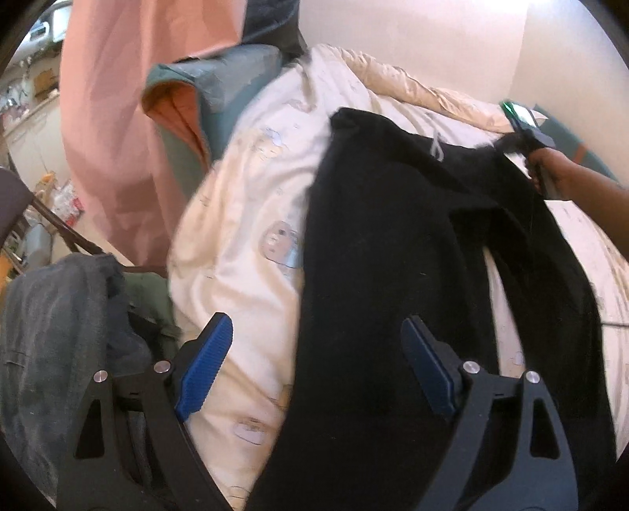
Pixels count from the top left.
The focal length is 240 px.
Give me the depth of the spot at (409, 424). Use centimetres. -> ~14.6 centimeters.
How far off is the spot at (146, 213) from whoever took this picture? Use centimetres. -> ~43.1 centimeters.
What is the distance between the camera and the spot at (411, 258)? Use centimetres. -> ~23.3 centimeters.
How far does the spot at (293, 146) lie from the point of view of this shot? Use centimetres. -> ~29.2 centimeters.
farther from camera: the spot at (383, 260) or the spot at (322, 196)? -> The spot at (322, 196).
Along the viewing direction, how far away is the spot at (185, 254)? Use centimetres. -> ~22.7 centimeters.
